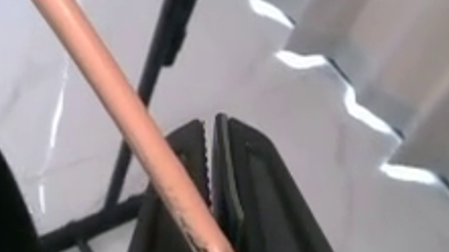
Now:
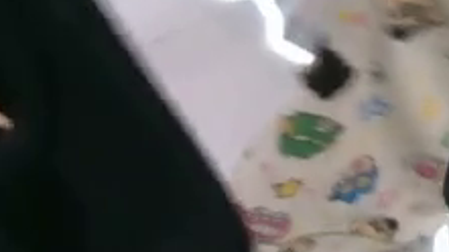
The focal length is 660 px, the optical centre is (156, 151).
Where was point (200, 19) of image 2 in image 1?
[272, 89]
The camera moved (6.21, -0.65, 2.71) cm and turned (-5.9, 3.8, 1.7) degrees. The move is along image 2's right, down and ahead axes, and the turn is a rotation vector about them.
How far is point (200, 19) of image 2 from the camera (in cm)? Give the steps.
Match in image 1: (272, 89)
Lens distortion: small
Corrected for the turn = (272, 89) rotated by (5.9, -3.8, -1.7) degrees = (226, 18)
Disparity in x = 226 - 200 = 26 px
Pixels from centre = 226 - 156 = 70 px
Depth = (focal length * move right - pixels from centre * move ahead) / disparity = (660 * 6.21 - 70 * 2.71) / 26 = (4098.6 - 189.7) / 26 = 3908.9 / 26 = 150.3 cm
